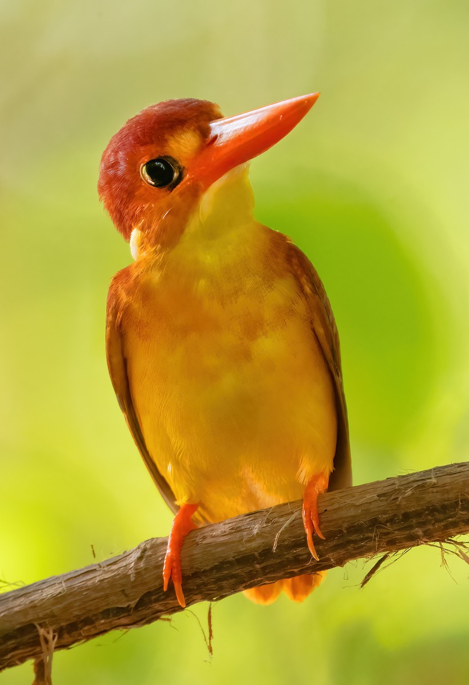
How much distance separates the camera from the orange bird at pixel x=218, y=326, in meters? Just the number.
0.21
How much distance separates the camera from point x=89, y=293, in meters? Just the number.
0.28
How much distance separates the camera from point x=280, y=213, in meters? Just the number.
0.26
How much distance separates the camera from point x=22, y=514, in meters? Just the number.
0.27
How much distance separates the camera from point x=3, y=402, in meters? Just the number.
0.28
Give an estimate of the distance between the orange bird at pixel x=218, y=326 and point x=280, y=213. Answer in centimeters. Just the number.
6
